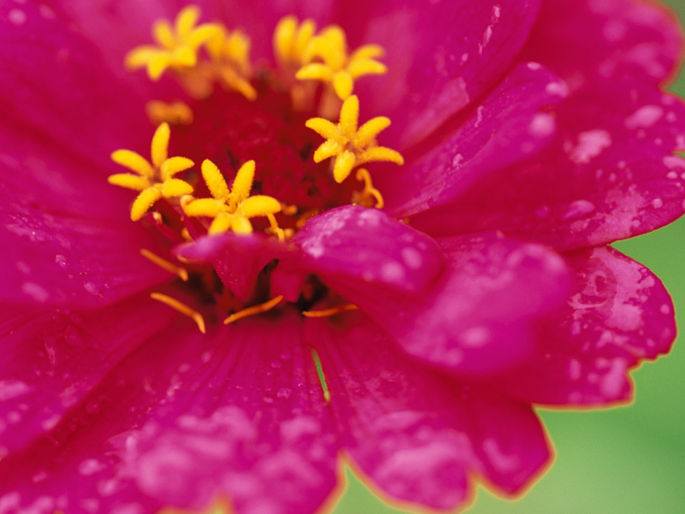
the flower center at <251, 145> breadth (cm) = 2.4
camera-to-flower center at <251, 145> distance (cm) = 9.6
